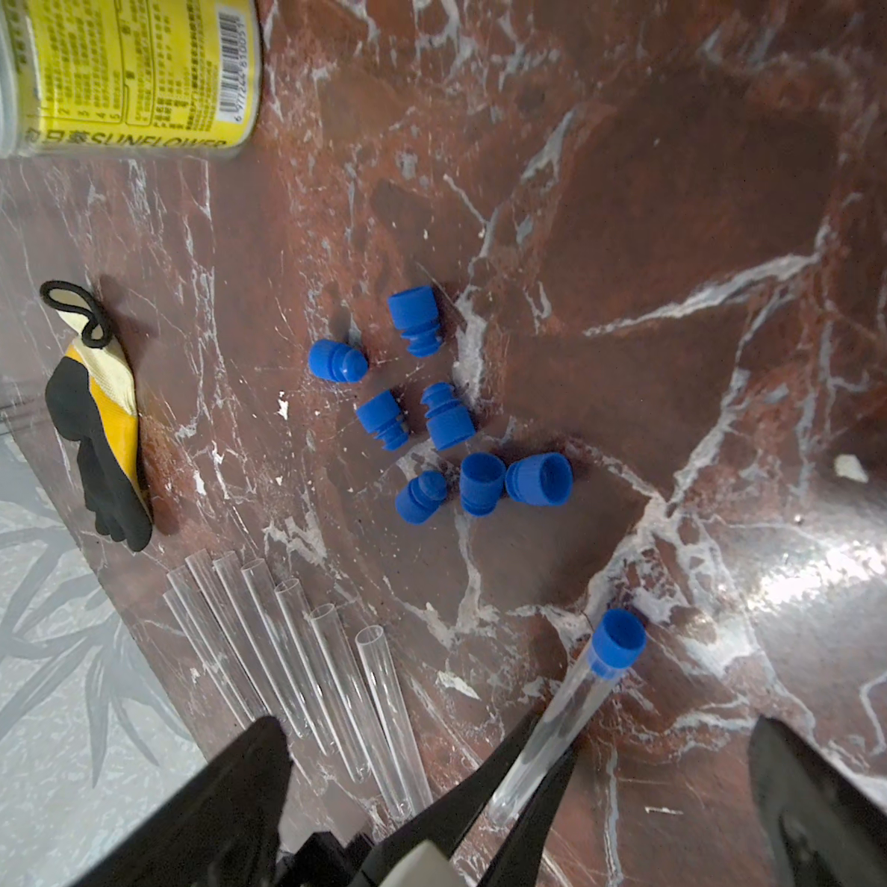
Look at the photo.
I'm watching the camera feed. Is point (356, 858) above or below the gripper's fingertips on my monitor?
In the image, point (356, 858) is below the gripper's fingertips.
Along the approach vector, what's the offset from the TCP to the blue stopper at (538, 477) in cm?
7.3 centimetres or so.
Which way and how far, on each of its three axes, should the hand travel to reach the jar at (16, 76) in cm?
13.8 centimetres left, 11.2 centimetres up and 10.3 centimetres forward in the hand's frame.
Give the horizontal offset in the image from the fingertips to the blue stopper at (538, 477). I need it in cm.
0.6 centimetres right, more or less.
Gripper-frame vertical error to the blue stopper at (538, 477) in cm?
Nudge it 1.2 centimetres up.
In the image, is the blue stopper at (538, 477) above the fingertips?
Yes.
